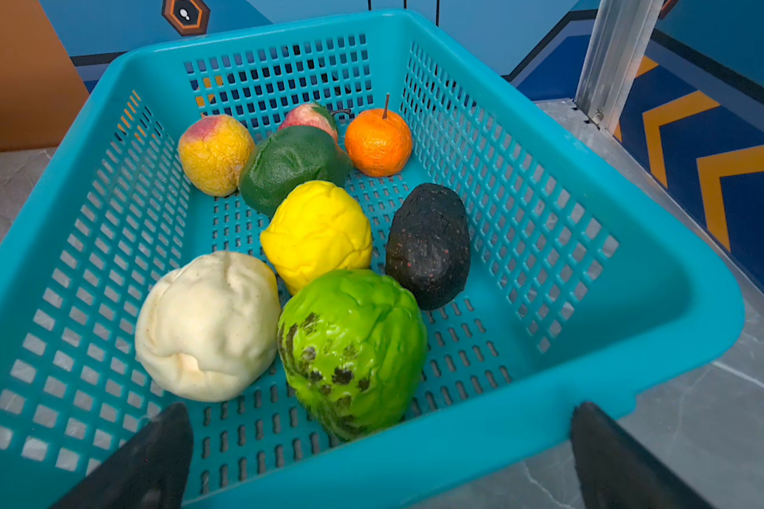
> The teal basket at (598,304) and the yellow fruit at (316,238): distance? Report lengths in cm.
Approximately 13.7 cm.
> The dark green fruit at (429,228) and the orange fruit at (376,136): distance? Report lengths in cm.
Approximately 11.9 cm.
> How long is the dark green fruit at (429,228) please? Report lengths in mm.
Approximately 69 mm.
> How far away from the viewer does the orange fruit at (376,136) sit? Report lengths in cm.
Approximately 30.4 cm.
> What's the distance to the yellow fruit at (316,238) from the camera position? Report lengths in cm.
Approximately 20.0 cm.
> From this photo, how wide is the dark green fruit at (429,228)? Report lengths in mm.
Approximately 46 mm.
